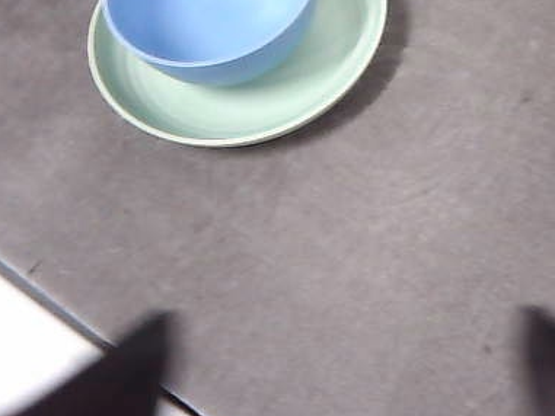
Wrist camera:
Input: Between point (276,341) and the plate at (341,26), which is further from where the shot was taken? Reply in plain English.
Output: The plate at (341,26) is the farther one.
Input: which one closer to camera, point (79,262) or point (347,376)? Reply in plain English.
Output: Point (347,376) is in front.
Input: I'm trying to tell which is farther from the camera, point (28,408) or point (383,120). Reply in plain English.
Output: It's point (383,120).
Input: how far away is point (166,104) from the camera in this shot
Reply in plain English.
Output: About 438 millimetres from the camera.
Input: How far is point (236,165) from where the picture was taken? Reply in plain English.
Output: It's about 413 millimetres away.
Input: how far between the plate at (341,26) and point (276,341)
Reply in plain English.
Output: 210 millimetres or so.
